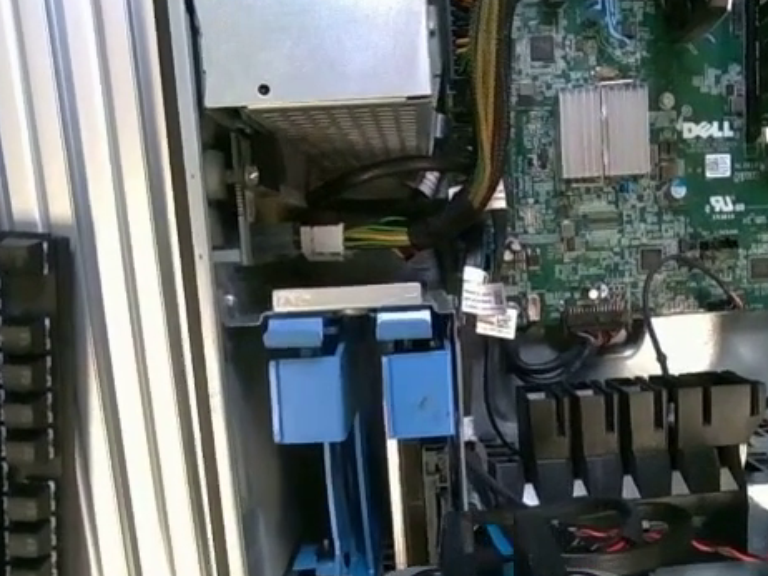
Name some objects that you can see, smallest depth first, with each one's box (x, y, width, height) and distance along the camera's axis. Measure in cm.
1. blue plastic drive bracket: [264, 316, 90, 128], 19.9 cm
2. blue plastic drive bracket: [376, 310, 79, 129], 20.1 cm
3. silver heat sink: [559, 82, 91, 98], 31.9 cm

